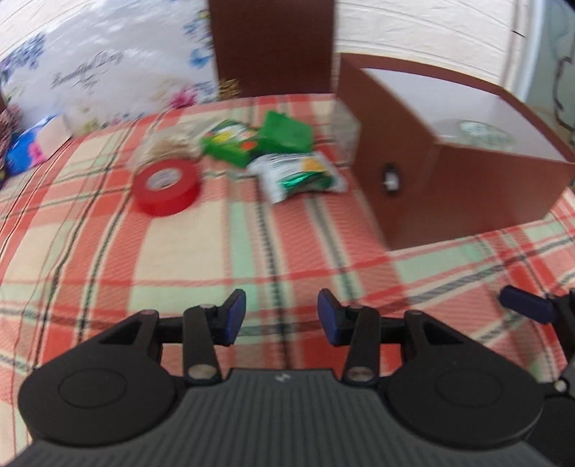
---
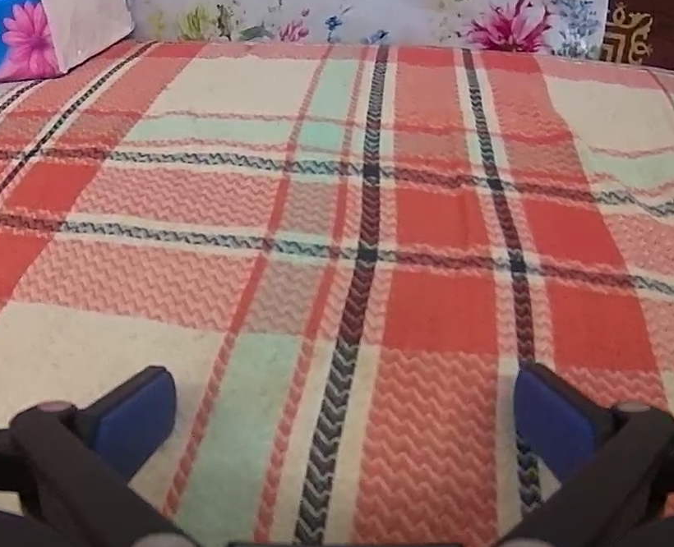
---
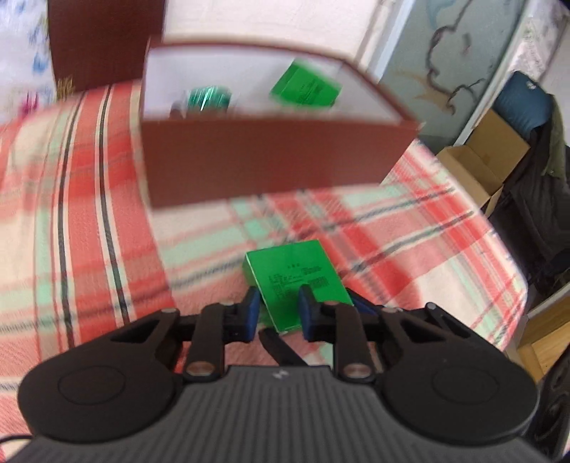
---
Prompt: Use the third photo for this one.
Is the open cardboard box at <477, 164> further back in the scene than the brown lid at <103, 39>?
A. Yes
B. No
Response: A.

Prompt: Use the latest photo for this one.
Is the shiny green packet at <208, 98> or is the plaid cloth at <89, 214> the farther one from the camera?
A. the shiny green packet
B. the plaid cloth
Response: A.

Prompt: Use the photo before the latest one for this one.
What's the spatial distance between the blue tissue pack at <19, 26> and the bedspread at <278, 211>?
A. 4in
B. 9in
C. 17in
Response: B.

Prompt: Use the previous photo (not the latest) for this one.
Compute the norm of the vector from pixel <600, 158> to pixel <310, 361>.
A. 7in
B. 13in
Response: A.

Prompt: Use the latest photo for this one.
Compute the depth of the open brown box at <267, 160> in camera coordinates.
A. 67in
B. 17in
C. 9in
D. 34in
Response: C.

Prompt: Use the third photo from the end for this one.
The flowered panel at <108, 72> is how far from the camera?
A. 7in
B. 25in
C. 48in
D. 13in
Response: D.

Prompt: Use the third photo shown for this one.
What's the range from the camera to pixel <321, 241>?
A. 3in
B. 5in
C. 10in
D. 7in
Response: C.

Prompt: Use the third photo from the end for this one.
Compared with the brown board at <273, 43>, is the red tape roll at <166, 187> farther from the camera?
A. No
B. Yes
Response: A.

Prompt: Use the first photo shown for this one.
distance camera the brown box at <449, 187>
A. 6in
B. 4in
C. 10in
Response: A.

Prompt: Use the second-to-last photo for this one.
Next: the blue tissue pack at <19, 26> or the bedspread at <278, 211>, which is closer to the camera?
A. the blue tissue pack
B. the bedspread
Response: B.

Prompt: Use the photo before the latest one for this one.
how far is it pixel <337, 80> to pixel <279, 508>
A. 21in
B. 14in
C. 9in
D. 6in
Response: C.

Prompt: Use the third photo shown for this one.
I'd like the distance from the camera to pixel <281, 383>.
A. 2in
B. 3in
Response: A.

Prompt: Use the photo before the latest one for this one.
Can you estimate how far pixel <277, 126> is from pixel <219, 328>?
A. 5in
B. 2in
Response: A.

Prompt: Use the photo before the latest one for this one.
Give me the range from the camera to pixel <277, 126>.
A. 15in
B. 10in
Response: B.

